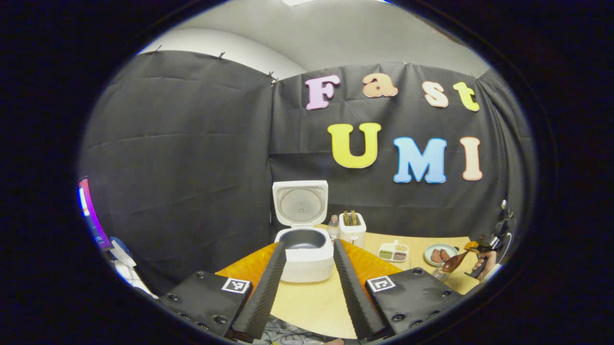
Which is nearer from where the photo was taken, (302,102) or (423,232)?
(423,232)

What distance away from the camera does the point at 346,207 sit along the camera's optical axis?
1.04m

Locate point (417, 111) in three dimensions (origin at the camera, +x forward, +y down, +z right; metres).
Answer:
(0.686, -0.442, 0.673)

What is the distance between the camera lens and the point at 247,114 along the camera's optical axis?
1.08 m

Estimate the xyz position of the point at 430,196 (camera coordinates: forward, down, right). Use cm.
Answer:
(71.2, 15.4, 75.8)

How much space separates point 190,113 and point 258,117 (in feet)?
2.00

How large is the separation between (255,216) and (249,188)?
0.27 meters

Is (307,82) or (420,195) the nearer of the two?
(420,195)

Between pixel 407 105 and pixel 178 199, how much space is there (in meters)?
1.53

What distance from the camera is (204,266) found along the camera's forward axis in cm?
69.4

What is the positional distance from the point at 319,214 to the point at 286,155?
2.206 ft

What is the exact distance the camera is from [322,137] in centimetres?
108.9

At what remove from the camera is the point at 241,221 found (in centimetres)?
104.4

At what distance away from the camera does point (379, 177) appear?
36.15 inches

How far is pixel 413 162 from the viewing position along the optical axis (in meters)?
0.78

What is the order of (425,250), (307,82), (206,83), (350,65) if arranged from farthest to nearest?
(307,82), (350,65), (206,83), (425,250)

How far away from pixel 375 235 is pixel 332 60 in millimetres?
2937

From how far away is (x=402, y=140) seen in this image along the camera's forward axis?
799 millimetres

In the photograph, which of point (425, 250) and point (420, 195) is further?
point (420, 195)

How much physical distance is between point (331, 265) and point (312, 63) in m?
3.19

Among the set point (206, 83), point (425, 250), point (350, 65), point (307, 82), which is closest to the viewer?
point (425, 250)

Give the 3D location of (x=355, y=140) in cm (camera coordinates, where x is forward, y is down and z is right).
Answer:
(98.0, -26.2, 32.0)

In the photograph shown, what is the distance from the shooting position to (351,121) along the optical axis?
38.43 inches
